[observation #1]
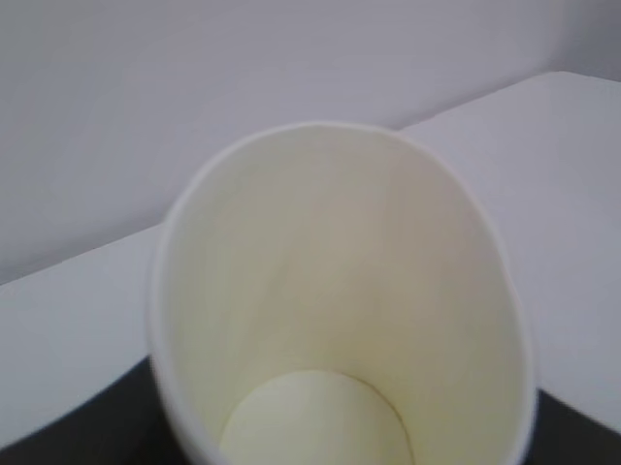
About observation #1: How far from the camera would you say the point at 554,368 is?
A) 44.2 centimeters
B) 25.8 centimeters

B) 25.8 centimeters

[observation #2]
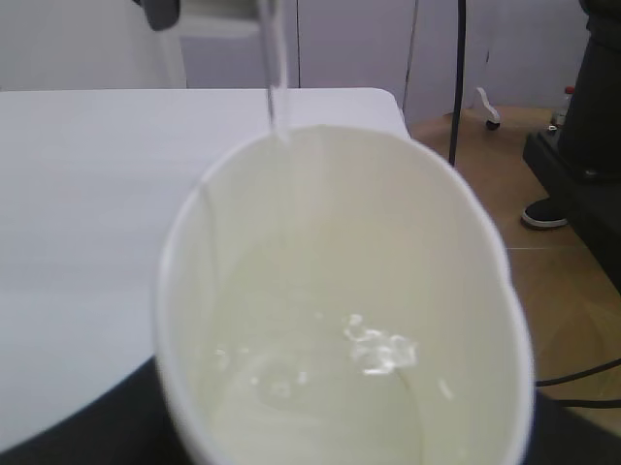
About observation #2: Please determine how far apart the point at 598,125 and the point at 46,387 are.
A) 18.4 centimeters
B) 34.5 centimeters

B) 34.5 centimeters

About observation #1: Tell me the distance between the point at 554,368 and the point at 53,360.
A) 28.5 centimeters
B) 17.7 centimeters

A) 28.5 centimeters

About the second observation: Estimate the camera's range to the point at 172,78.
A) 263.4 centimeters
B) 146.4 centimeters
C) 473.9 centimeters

B) 146.4 centimeters

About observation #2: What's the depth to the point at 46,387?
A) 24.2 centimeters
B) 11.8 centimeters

A) 24.2 centimeters

